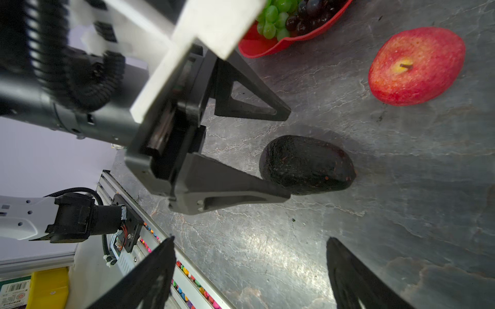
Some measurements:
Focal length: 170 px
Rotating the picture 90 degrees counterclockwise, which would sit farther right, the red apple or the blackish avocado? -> the blackish avocado
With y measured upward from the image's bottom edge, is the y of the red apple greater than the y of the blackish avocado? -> yes
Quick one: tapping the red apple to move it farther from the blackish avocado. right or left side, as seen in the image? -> left
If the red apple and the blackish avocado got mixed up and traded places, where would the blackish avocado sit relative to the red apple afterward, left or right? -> right
